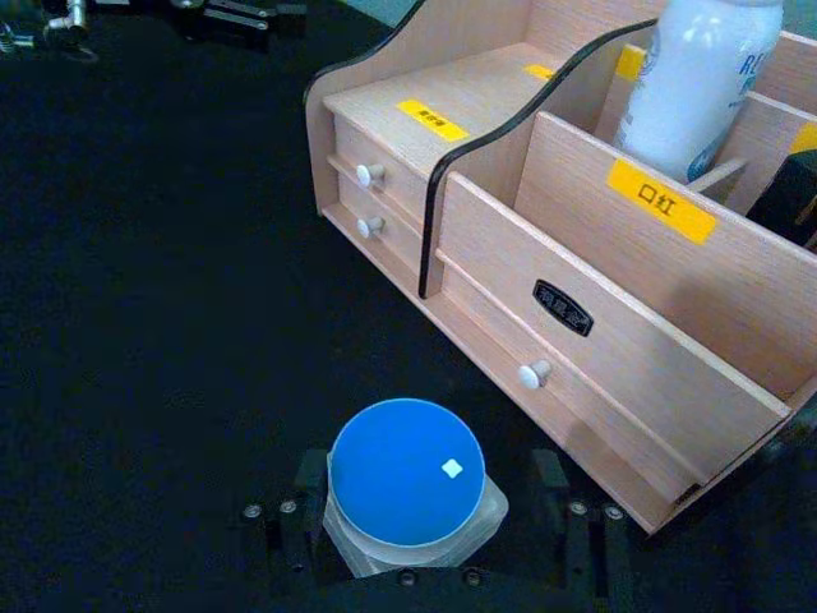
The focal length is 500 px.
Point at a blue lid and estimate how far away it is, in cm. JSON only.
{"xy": [406, 471], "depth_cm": 17.2}
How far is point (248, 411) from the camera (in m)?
0.246
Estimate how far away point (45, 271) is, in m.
0.300
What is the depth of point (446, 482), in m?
0.169
